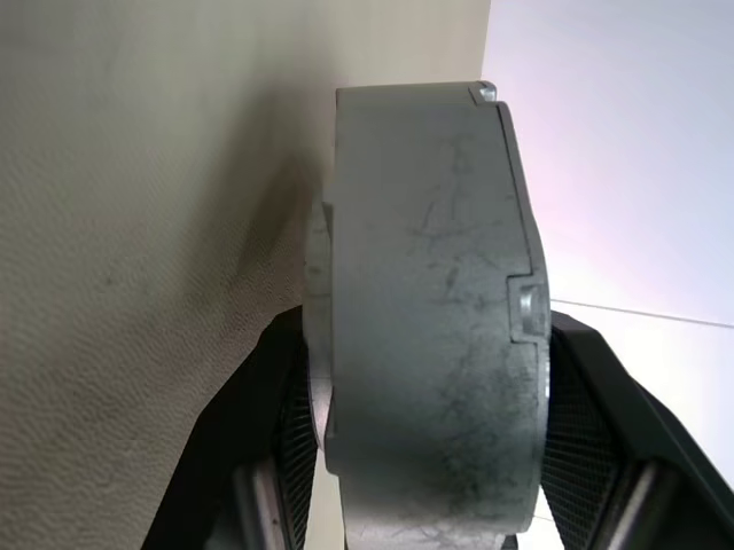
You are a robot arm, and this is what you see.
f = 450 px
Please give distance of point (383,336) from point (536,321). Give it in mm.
approx 22 mm

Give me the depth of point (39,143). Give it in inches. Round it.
The depth is 3 in.

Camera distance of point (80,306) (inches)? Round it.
Around 3 in.

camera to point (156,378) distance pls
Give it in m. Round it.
Around 0.08 m.

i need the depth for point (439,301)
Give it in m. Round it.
That's 0.06 m.

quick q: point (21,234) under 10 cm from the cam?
Yes.

